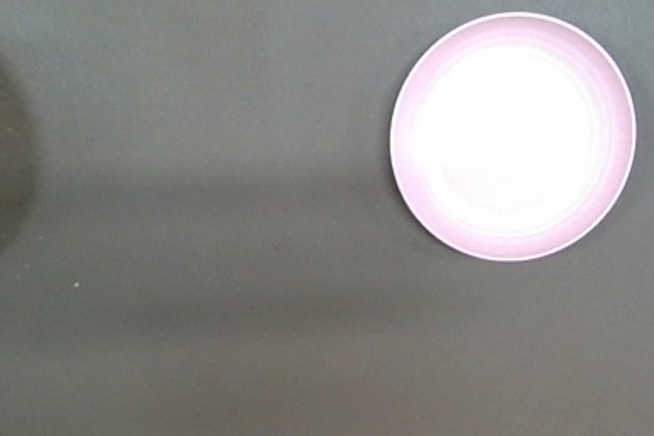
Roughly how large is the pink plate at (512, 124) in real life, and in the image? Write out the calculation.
Real size ≈ 19.9 cm
Opposite edges: (424, 225), (601, 48)
Size in pixels = √((601 - 424)² + (225 - 48)²) = 250 px
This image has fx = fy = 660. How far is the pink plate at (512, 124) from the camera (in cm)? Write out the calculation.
Depth = focal length · real size / size in pixels = 660 · 19.9 / 250 = 52.5 cm
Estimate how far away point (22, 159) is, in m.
0.570
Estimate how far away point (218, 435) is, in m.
0.636
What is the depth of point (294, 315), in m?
0.599
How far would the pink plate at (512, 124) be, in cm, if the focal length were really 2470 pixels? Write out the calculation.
Depth = focal length · real size / size in pixels = 2470 · 19.9 / 250 = 196.6 cm
